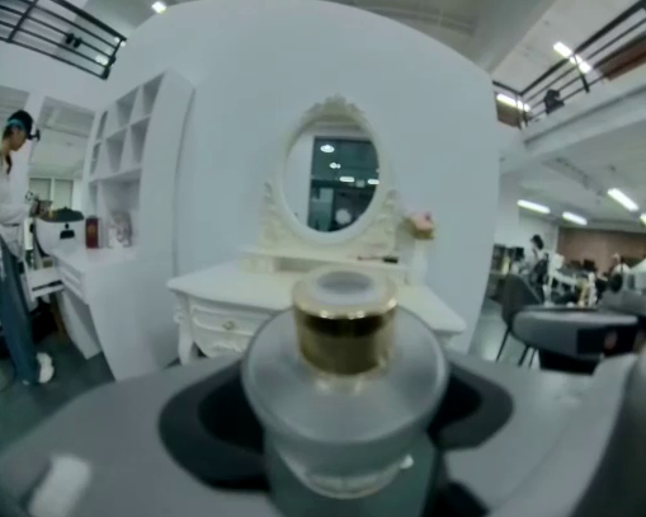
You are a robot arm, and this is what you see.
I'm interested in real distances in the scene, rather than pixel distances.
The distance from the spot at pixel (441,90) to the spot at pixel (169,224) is 1726 millimeters.
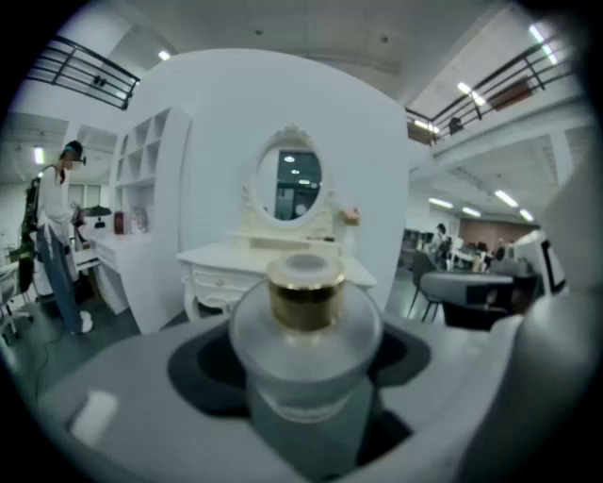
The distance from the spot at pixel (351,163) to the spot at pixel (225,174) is 915 millimeters.
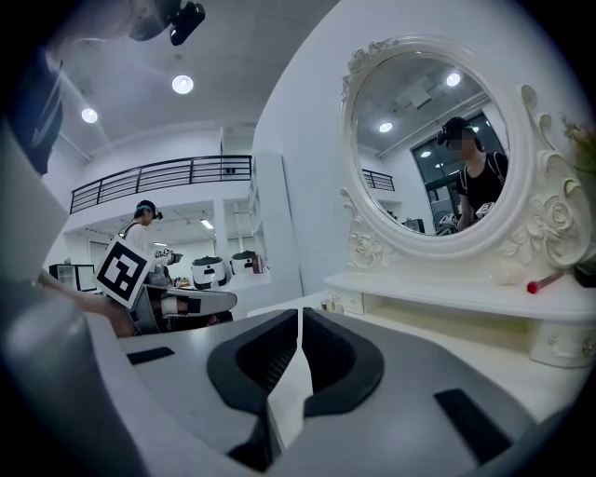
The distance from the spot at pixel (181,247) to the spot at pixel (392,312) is 5578 millimeters.
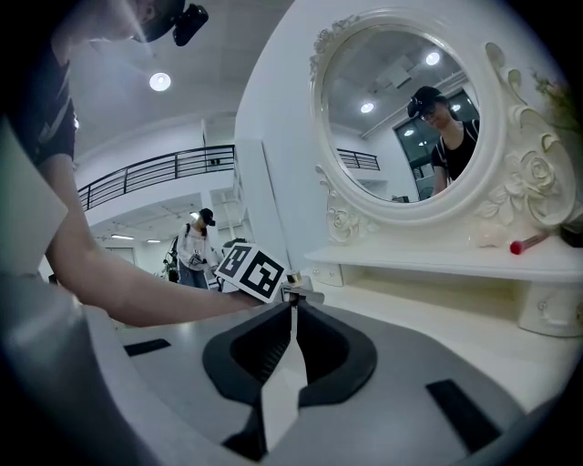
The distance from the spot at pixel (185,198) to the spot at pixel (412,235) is 3950 millimeters.
